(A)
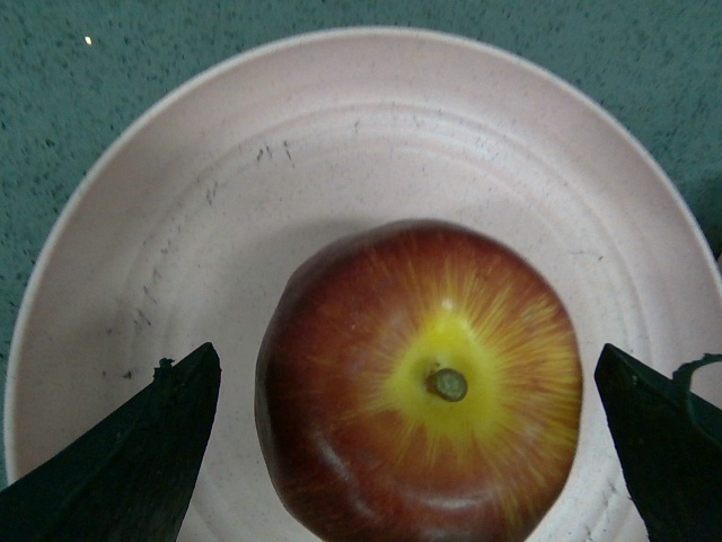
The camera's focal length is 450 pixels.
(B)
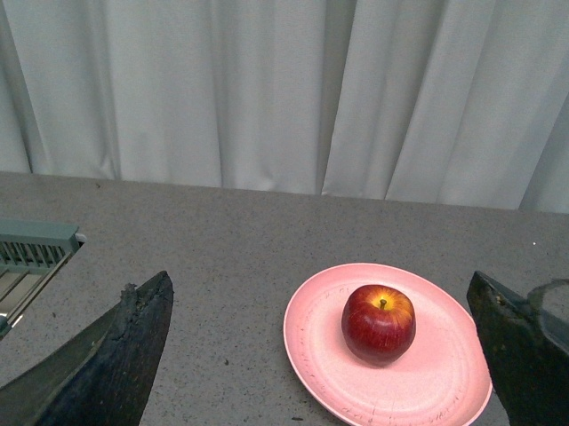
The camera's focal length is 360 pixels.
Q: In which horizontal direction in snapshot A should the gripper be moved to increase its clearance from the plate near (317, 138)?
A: right
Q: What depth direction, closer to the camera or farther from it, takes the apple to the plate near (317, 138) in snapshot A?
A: farther
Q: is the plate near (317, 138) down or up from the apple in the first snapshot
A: up
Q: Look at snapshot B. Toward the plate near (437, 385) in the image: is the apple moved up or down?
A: down
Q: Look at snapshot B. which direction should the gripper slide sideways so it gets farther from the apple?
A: left
